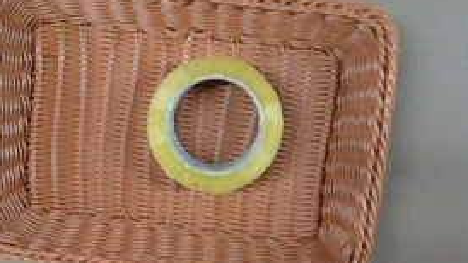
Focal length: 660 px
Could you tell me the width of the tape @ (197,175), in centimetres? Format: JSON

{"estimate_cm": 11.1}

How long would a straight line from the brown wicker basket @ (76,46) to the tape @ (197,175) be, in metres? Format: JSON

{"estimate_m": 0.163}

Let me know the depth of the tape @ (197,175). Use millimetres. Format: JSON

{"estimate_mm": 556}

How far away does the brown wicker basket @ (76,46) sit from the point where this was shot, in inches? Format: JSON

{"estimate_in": 23.4}

